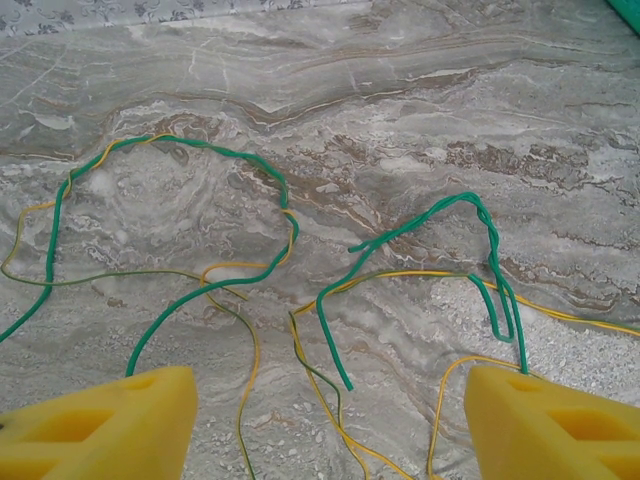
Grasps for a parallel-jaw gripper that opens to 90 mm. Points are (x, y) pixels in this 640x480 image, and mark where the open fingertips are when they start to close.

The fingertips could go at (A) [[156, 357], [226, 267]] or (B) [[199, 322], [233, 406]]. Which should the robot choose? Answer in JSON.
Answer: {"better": "A", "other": "misses"}

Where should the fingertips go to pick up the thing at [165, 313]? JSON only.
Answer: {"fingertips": [[181, 286], [202, 327]]}

